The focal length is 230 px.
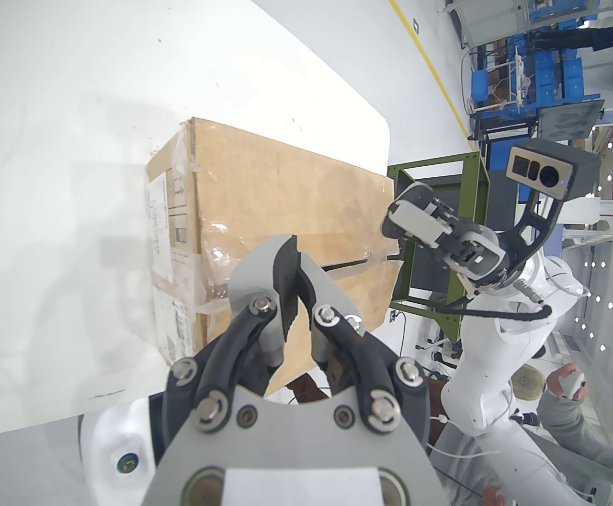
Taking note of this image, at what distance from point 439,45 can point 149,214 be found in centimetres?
384.0

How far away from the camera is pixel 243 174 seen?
17.7cm

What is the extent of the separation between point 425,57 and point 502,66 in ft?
8.831

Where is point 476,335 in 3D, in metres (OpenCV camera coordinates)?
(0.273, 0.123, 0.334)

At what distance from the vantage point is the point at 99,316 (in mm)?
252

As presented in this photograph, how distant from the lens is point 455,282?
0.835 meters

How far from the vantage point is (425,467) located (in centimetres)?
4.9

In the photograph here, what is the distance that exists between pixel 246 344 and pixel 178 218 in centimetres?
13.9

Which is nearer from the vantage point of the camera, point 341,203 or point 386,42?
point 341,203

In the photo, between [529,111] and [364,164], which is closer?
[364,164]

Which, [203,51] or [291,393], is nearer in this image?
[203,51]

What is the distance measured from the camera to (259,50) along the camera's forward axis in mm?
351

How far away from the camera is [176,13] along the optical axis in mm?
265

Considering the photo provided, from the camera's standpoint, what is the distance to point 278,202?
0.202 m

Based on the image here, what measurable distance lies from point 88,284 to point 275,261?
0.872ft

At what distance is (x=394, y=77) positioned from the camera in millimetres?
1867

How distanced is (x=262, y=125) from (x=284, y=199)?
23.7 centimetres

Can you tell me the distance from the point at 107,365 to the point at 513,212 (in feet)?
5.312

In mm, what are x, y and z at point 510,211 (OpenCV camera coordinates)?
(1093, -223, 1113)

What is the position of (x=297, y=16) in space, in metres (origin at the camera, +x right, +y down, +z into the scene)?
(-0.002, -1.256, 1.122)

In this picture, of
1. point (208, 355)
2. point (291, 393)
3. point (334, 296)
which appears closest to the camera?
point (208, 355)

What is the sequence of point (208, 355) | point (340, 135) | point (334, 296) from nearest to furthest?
point (208, 355), point (334, 296), point (340, 135)

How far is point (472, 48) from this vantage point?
130.67 inches
